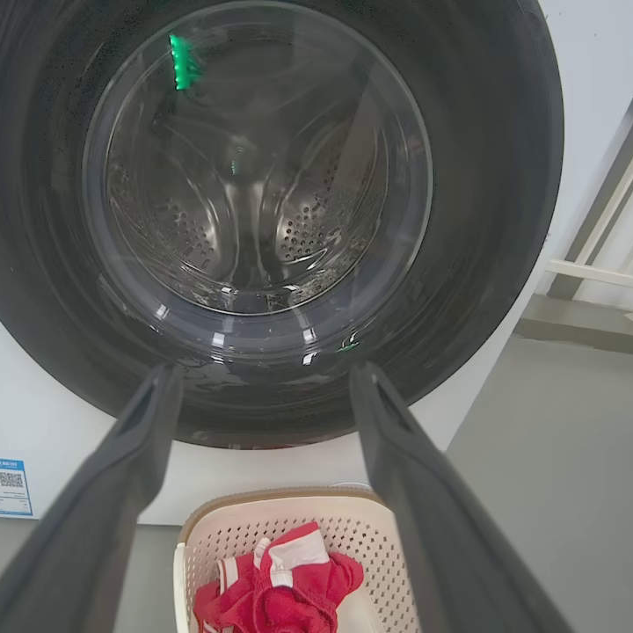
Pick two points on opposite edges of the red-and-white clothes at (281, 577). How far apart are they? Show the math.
Real span ≈ 17.9 cm
Endpoints: (221, 577), (363, 577)
Span in the image = 363 − 221 = 142 px
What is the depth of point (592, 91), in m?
0.367
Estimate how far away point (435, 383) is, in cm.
47.0
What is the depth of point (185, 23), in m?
0.346
